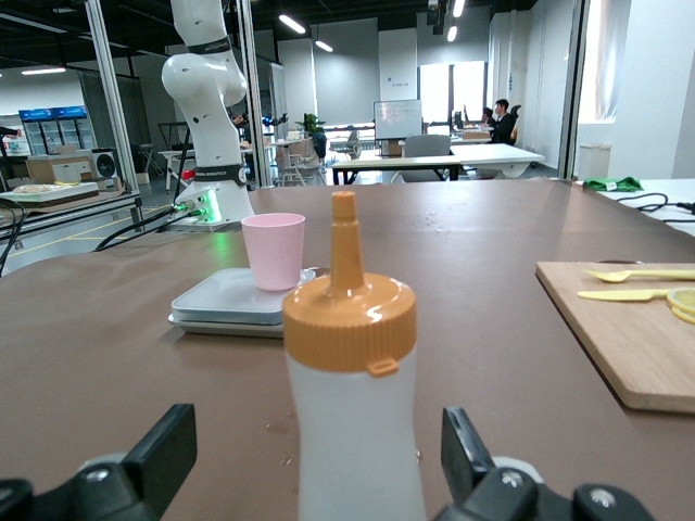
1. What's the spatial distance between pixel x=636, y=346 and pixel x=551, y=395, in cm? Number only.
10.9
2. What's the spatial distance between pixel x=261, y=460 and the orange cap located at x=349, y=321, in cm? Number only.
20.7
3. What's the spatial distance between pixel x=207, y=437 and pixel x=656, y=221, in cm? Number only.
97.1
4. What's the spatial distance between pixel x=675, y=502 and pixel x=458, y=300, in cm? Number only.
32.1
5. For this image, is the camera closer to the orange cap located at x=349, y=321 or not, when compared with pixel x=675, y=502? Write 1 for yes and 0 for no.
1
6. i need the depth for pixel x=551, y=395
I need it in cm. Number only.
35.2
